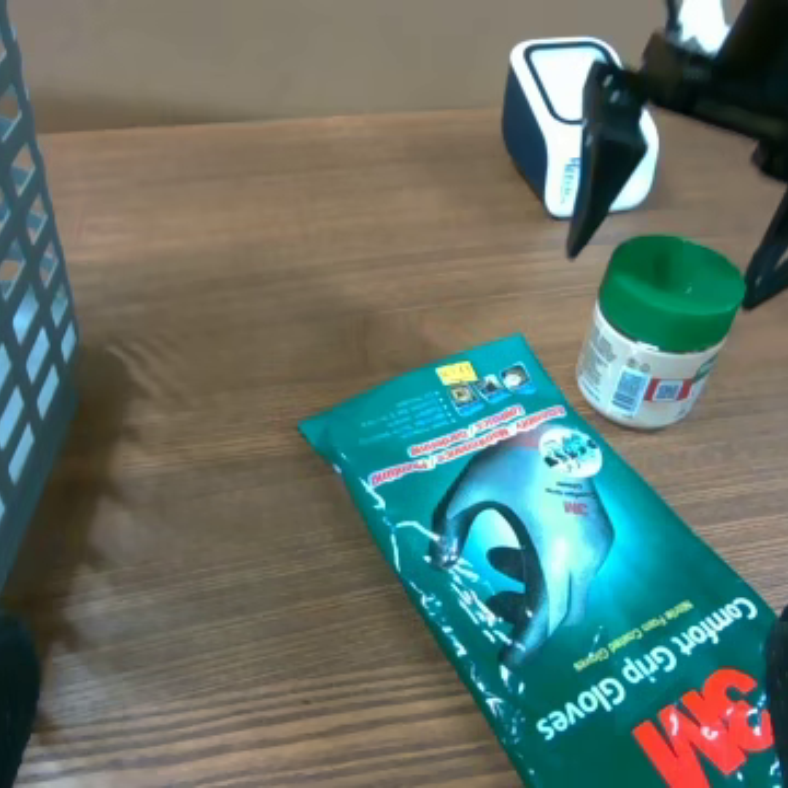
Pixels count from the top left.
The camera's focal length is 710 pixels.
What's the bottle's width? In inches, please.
approximately 2.5 inches
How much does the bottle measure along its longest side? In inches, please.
approximately 3.9 inches
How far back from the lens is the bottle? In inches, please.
approximately 13.5 inches
